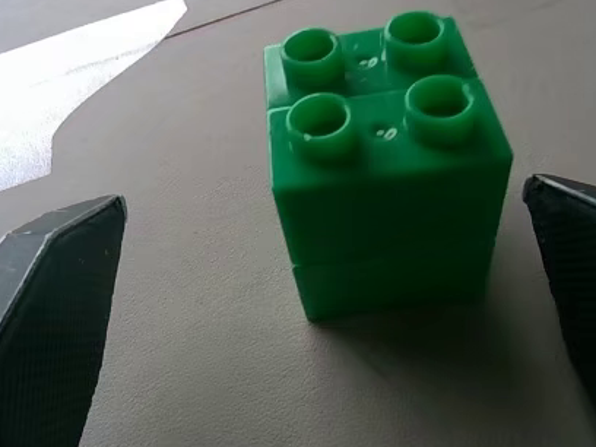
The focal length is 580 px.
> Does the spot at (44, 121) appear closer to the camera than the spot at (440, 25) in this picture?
No
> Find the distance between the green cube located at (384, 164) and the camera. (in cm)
7.9 centimetres
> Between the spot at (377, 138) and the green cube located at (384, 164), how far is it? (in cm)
0.5 centimetres
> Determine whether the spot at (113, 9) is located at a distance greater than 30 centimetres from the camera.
No
